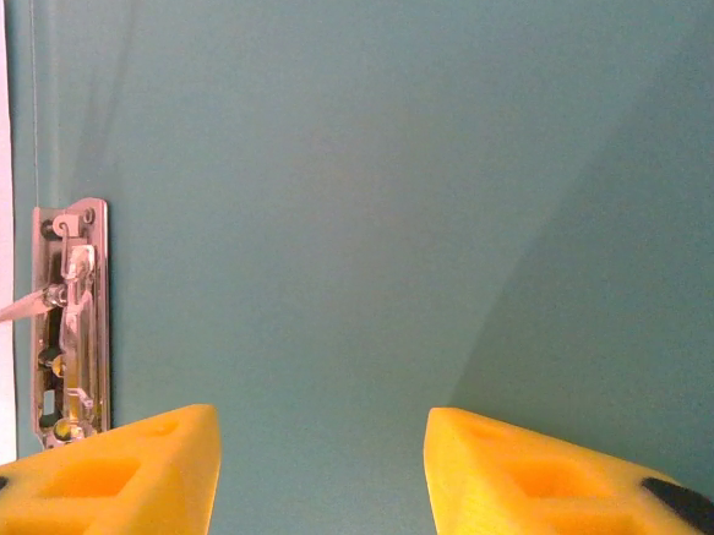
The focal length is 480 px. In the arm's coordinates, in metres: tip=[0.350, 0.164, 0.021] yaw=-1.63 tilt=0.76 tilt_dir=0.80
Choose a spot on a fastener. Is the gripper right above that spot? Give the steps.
Fastener: at (71, 320)
Spot straight below the gripper: (356, 416)
Gap right in the picture ~ -0.107 m
Gap up in the picture ~ 0.014 m
Picture right, in the arm's axes = (cos(yaw), sin(yaw)) = (cos(-1.63), sin(-1.63)) = (-0.059, -0.998)
Picture up, in the arm's axes = (-sin(yaw), cos(yaw)) = (0.998, -0.059)
Move = gap right * picture right + gap up * picture up = -0.107 * (-0.059, -0.998) + 0.014 * (0.998, -0.059) = (0.020, 0.106) m
New position = tip + move = (0.350, 0.164) + (0.020, 0.106) = (0.370, 0.270) m
Length of the move = sqrt(0.020**2 + 0.106**2) = 0.108 m
Lined up (within 0.02 m)? 0.108 >= 0.02, so no
